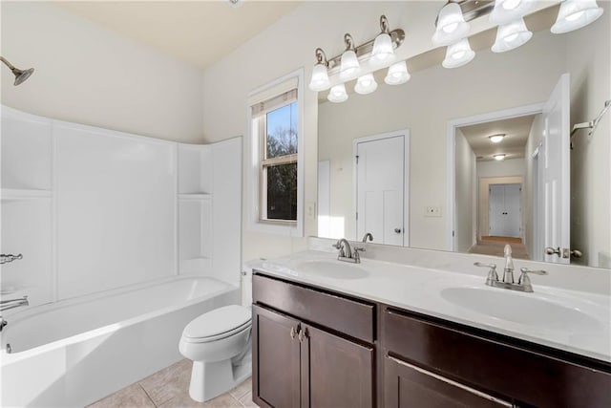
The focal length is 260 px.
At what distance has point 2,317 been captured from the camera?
1594 mm

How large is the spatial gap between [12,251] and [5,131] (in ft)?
2.66

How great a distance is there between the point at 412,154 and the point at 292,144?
0.92 m

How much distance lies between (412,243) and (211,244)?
2029 millimetres

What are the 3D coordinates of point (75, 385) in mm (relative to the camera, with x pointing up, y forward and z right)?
(-1057, 1510, -1338)

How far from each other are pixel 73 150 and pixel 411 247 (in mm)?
2576

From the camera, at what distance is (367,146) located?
5.28ft

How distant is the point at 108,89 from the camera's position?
7.37 feet

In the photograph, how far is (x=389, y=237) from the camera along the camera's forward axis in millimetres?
1508

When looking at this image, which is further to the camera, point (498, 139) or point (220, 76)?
point (220, 76)

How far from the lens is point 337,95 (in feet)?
5.62

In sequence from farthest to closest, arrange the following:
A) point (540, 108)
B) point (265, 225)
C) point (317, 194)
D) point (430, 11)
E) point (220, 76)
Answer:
1. point (220, 76)
2. point (265, 225)
3. point (317, 194)
4. point (430, 11)
5. point (540, 108)

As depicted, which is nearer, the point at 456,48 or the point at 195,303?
the point at 456,48

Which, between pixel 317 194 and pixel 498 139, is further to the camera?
pixel 317 194

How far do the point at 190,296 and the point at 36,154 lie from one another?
5.44ft

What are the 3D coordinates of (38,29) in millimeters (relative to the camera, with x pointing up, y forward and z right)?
(1276, 1893, -1949)

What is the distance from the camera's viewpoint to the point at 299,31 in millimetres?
1913

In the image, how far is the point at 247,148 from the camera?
233 centimetres

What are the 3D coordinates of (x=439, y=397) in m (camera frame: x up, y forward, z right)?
(-0.61, 0.82, 0.43)

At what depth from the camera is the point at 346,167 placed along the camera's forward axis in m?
1.70

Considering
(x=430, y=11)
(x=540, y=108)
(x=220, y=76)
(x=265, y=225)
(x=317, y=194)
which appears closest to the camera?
(x=540, y=108)

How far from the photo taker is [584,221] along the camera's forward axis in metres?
1.01

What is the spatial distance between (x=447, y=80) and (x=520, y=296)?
3.43ft
